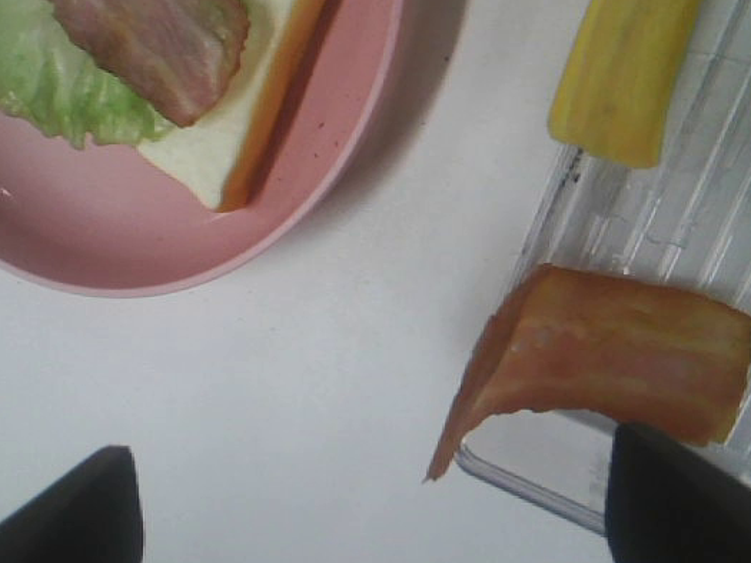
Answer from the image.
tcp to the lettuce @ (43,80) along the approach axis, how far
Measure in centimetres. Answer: 14.2
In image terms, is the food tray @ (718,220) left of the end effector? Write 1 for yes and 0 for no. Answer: 0
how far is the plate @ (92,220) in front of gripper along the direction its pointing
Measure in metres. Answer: 0.157
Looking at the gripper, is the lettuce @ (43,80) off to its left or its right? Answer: left
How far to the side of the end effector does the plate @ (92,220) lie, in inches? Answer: left: 3.7
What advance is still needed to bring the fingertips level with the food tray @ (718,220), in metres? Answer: 0.099
